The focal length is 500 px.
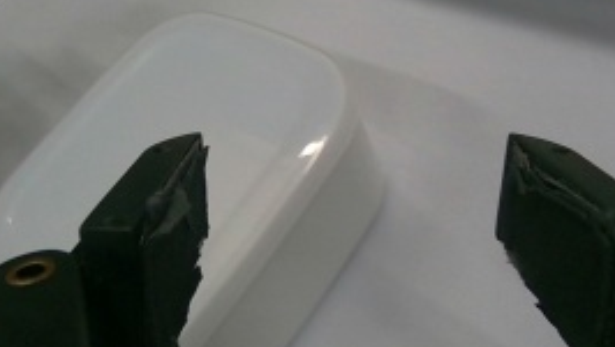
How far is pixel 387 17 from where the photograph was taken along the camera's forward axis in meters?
0.25

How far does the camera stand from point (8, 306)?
6.2cm

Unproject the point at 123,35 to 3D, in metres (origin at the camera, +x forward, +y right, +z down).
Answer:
(0.330, -0.122, -0.092)

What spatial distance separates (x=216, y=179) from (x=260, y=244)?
2.8 centimetres

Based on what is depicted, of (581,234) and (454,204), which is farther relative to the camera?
(454,204)

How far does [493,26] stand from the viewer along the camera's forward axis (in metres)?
0.22

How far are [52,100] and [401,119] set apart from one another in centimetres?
23.2

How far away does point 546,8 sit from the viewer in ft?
0.71

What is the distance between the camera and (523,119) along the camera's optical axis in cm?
19.7

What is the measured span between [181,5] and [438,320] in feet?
0.82

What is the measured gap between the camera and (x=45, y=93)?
0.33 metres

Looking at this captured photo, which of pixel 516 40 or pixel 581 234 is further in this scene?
pixel 516 40

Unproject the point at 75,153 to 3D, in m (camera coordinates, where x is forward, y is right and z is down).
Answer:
(0.186, -0.086, -0.007)

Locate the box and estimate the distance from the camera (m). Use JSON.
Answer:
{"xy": [243, 116], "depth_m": 0.161}

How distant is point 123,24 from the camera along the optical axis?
13.26 inches

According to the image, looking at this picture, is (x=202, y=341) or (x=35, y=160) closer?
(x=202, y=341)

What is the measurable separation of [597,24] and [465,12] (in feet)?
0.18

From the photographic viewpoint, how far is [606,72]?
19.2cm
